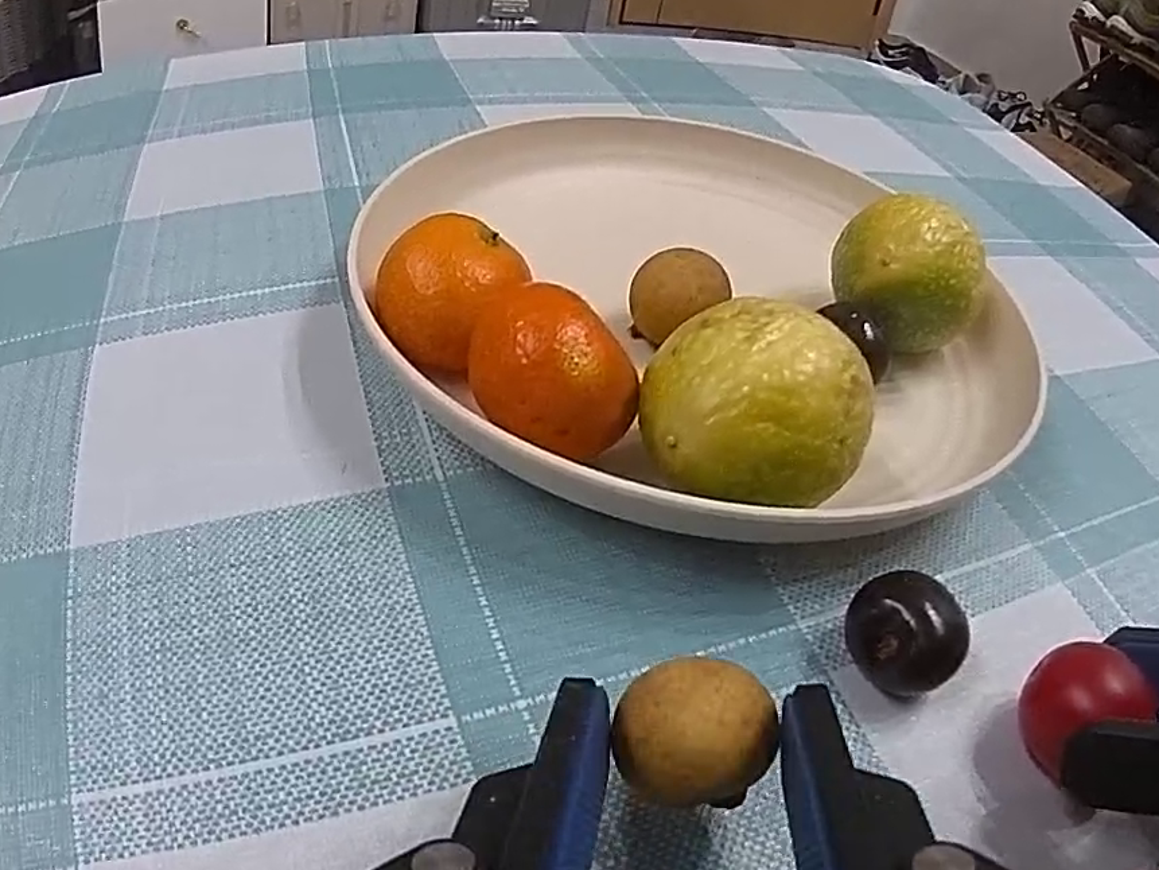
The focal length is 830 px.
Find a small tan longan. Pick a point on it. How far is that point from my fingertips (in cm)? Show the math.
Where the fingertips would meet: at (692, 707), depth: about 13.1 cm
Small tan longan: at (693, 729), depth: about 10.8 cm
Ahead = object depth - fingertip depth = 10.8 - 13.1 = -2.3 cm
Right of the fingertips: about 0.0 cm
Down from the fingertips: about -0.3 cm
Straight-line distance = sqrt(ahead^2 + right^2 + down^2) = sqrt((-2.3)^2 + 0.0^2 + (-0.3)^2) = 2.3 cm
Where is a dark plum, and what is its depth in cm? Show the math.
Pixel: (905, 633)
Opposite edges: (863, 675), (948, 590)
Size in pixels = sqrt((948 - 863)^2 + (675 - 590)^2) = 120 px
Actual size: about 2.8 cm
Distance from the camera = focal length * actual size / size in pixels = 830 * 2.8 / 120 = 19.4 cm
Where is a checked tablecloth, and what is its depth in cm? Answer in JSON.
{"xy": [111, 509], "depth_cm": 17.9}
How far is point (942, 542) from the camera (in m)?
0.233
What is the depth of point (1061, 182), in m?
0.520
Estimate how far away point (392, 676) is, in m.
0.169
